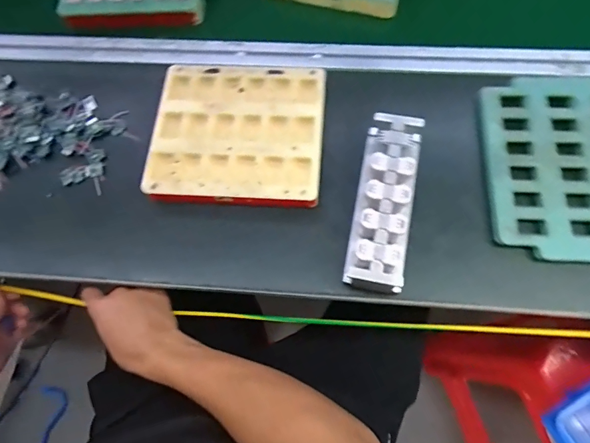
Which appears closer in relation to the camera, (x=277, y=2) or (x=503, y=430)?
(x=277, y=2)

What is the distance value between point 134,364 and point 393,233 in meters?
0.305

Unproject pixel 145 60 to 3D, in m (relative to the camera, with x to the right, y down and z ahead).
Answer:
(-0.207, -0.223, 0.553)

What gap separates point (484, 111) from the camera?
46.3cm

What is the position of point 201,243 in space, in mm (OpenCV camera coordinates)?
(-105, 25, 451)

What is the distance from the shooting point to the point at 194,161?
46.1 cm

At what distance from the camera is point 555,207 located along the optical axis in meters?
0.416

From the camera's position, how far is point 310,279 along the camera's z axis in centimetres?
42.6

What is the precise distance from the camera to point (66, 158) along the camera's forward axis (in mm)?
502

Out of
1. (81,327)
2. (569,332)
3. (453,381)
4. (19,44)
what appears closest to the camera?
(569,332)

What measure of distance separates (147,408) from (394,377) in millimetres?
294

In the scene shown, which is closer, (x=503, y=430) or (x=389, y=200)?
(x=389, y=200)

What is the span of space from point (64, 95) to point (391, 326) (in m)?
0.521

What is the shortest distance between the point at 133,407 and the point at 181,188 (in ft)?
0.852

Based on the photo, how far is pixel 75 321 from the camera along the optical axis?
3.912 ft

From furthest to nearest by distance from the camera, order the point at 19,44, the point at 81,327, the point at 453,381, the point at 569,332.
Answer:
the point at 81,327 → the point at 453,381 → the point at 19,44 → the point at 569,332

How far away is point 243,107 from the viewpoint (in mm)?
485

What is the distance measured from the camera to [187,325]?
50.6 cm

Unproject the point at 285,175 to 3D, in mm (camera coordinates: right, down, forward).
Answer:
(-11, -51, 443)

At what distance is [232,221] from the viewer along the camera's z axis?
17.96 inches

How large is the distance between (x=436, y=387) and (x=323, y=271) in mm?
674

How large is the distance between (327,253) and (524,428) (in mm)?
820

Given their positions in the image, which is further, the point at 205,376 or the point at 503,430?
the point at 503,430
